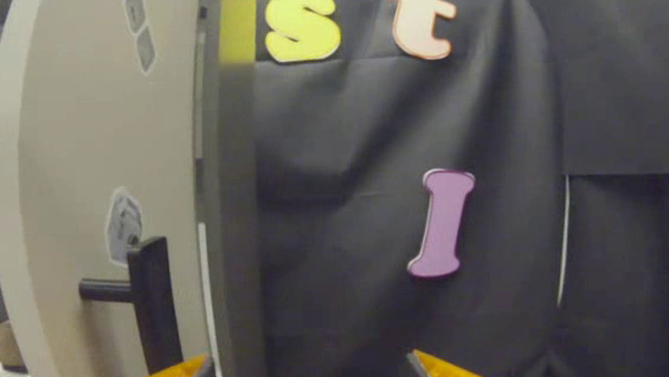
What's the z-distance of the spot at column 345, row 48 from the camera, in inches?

36.2 in

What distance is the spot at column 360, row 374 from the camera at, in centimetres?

90.8 cm

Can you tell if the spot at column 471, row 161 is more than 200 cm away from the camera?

no

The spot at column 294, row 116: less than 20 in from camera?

no

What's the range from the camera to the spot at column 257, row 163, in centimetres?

89.2 cm

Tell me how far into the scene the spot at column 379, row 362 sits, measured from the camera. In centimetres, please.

91.0 cm

